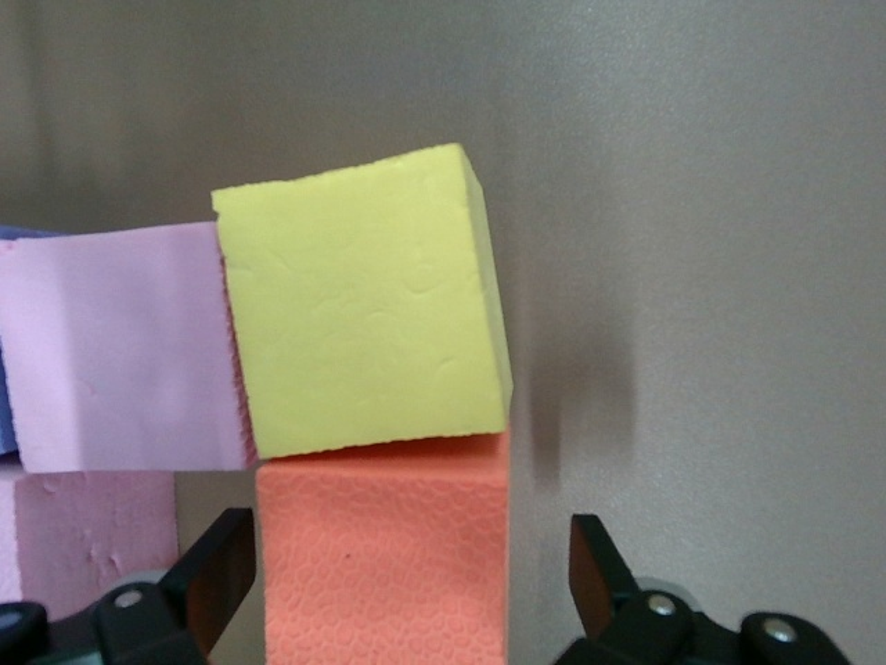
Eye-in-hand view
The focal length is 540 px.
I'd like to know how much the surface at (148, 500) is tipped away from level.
89 deg.
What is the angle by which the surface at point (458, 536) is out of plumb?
88 deg.
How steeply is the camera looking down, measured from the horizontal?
80 deg.
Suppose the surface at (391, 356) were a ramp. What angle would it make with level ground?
1 deg.
